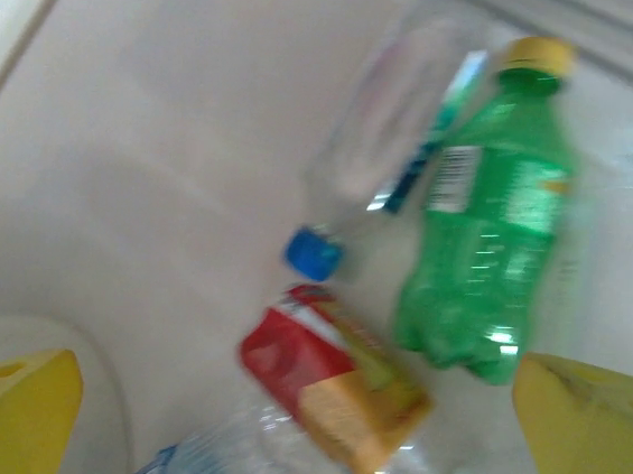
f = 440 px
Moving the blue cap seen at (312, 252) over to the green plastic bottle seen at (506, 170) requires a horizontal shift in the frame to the right.
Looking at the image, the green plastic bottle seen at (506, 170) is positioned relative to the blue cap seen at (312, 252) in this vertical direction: up.
